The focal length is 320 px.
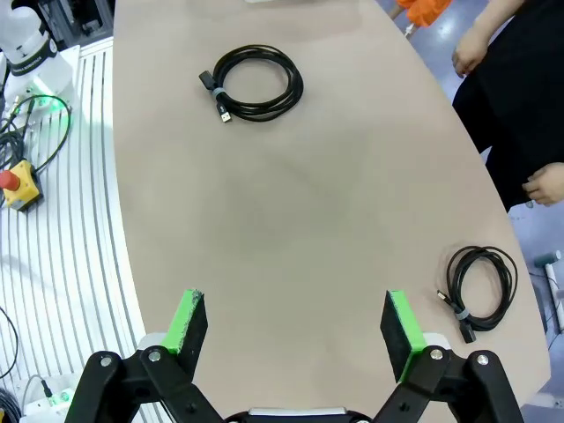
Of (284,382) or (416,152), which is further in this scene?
(416,152)

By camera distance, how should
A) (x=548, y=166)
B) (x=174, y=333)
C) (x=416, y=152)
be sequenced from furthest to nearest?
1. (x=548, y=166)
2. (x=416, y=152)
3. (x=174, y=333)

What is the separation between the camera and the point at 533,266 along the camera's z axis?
1.417 metres

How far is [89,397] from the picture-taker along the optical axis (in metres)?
0.070

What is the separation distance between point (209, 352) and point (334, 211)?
249 mm

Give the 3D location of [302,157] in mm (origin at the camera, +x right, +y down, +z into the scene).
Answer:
(29, -89, 456)

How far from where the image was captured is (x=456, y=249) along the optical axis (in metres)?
0.434

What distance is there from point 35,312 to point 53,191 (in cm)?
25.6

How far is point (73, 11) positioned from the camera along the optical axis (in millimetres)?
1454

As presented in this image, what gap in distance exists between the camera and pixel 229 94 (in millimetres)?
480

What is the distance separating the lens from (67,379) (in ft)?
1.412

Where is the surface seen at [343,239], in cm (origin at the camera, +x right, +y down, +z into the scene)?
(8.1, 2.8, 42.3)

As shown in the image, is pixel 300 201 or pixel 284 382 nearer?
pixel 284 382

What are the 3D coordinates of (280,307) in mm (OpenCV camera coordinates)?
(-3, 112, 388)

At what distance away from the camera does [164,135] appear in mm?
448

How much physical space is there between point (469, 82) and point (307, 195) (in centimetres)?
63.0

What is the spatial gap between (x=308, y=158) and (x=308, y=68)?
185 mm

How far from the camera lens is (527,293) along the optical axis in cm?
42.2

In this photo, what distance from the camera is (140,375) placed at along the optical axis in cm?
8.8

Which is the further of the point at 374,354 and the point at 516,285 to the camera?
the point at 516,285

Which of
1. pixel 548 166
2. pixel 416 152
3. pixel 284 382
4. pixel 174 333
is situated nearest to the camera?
pixel 174 333

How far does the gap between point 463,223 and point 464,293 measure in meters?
0.111

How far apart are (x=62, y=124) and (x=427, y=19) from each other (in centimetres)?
183.3
